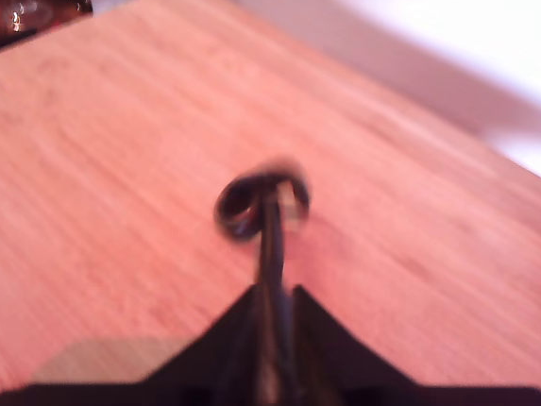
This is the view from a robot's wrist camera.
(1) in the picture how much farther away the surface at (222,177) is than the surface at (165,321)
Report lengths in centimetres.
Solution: 5.3cm
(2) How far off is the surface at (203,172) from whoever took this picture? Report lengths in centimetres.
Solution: 23.5cm
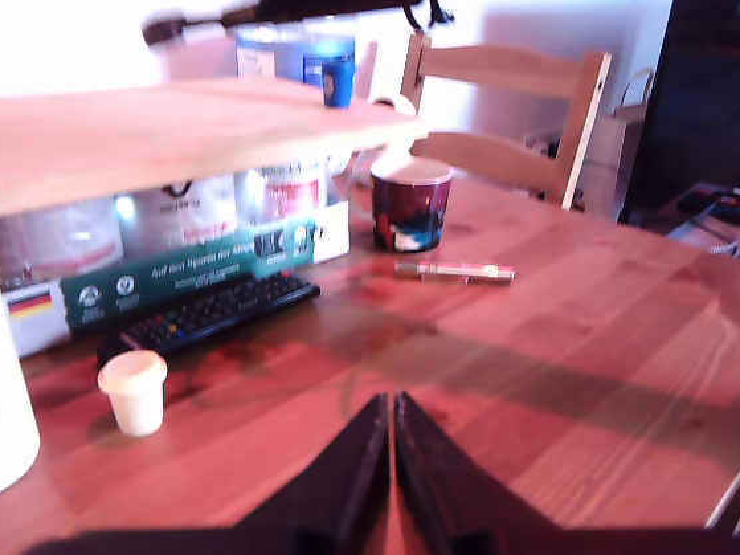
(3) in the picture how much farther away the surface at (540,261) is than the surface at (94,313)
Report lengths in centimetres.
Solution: 15.2cm
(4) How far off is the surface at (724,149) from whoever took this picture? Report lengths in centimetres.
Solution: 202.9cm
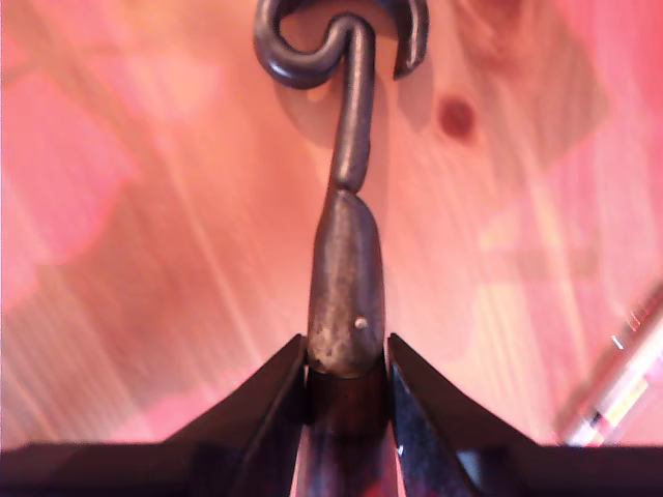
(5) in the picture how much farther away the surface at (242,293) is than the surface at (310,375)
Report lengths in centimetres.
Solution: 4.9cm
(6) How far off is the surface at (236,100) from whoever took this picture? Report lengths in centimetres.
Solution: 14.4cm
